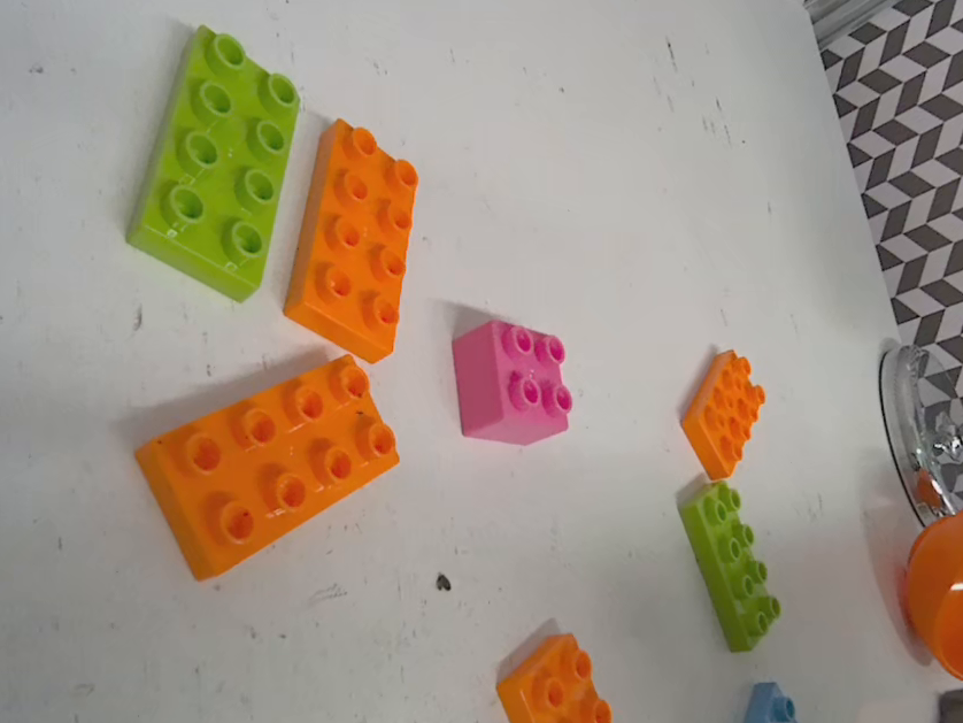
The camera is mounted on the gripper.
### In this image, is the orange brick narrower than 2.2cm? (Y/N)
N

